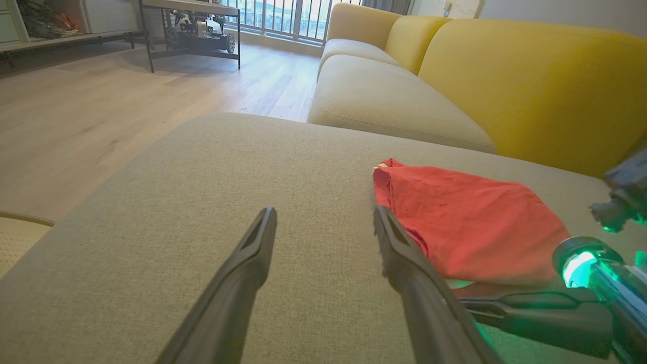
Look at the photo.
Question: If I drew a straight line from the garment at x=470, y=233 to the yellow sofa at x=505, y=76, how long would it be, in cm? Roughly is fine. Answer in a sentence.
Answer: The direct distance between the garment at x=470, y=233 and the yellow sofa at x=505, y=76 works out to 83 centimetres.

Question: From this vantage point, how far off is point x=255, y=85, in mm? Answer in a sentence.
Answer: Point x=255, y=85 has a depth from the camera of 1883 millimetres.

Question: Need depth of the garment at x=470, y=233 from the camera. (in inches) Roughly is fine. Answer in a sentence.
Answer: The garment at x=470, y=233 sits 9 inches from the camera.

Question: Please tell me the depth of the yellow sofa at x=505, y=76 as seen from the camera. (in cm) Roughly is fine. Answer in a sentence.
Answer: The z-distance from the camera to the yellow sofa at x=505, y=76 is 79 centimetres.

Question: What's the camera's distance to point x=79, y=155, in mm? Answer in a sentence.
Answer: Along the camera's viewing axis, point x=79, y=155 is 900 millimetres out.

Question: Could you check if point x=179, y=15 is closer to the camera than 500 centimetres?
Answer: yes

